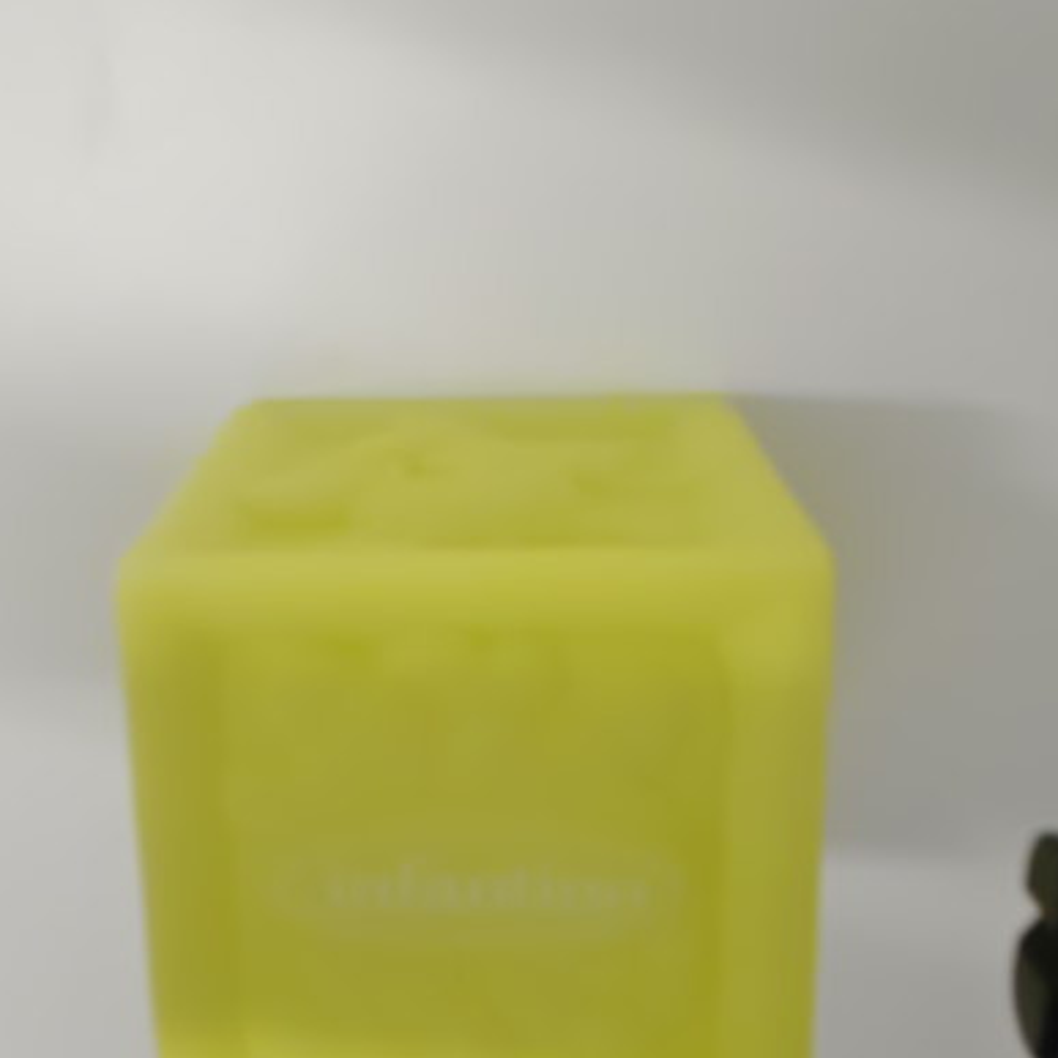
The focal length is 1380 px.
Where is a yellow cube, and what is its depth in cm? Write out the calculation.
Location: (479, 662)
Opposite edges: (135, 772), (821, 772)
Apparent span = 821 - 135 = 686 px
Actual span ≈ 5.7 cm
Depth = focal length × actual span / apparent span = 1380 × 5.7 / 686 = 11.5 cm
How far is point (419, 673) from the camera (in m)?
0.110
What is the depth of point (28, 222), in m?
0.147
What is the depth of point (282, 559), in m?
0.108
